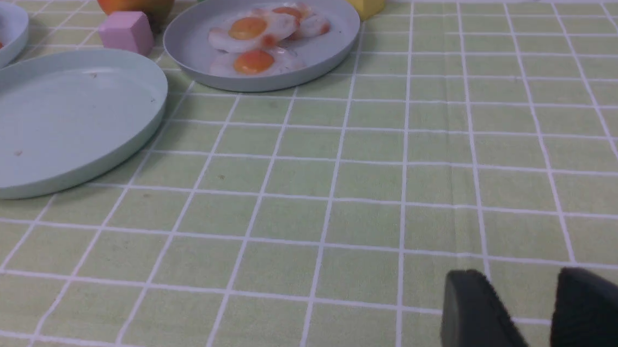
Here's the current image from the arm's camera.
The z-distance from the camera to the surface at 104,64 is 46.6 cm.
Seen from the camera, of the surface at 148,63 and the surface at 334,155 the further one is the surface at 148,63.
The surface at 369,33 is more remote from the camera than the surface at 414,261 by 21.4 cm.
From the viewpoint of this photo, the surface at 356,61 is 46.0 cm away.
